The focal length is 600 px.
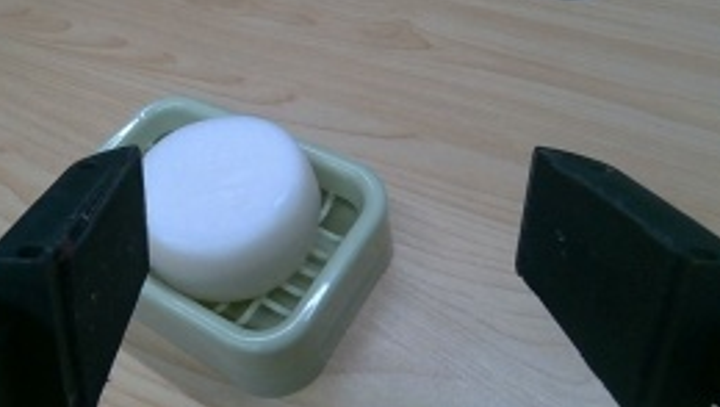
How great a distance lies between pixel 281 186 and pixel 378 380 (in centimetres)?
7.4

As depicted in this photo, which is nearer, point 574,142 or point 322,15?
point 574,142

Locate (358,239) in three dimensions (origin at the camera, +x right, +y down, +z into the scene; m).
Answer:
(-0.001, 0.012, 0.207)

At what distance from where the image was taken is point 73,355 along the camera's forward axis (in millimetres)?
69

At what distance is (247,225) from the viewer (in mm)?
191

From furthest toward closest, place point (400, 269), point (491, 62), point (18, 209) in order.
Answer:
point (491, 62) > point (18, 209) > point (400, 269)

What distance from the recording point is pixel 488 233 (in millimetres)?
246

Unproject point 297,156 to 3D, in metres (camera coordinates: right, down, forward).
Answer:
(-0.022, -0.016, 0.208)

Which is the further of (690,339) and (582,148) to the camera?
(582,148)

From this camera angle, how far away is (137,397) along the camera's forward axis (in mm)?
210

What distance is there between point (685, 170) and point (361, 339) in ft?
0.493

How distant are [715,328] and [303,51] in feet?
0.899

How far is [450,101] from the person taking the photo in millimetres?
292

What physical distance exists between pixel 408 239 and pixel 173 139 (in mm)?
100

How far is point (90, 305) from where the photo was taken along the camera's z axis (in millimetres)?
72

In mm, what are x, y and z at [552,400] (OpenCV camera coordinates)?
(61, 63, 208)

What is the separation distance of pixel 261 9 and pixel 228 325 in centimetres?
21.9

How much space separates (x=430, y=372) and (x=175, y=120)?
5.75 inches

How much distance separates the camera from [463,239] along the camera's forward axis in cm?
24.5

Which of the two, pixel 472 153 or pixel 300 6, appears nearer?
pixel 472 153

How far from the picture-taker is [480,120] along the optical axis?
28.3cm

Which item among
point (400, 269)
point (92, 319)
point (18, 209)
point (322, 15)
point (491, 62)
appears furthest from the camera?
point (322, 15)

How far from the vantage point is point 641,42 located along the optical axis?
30.9 centimetres
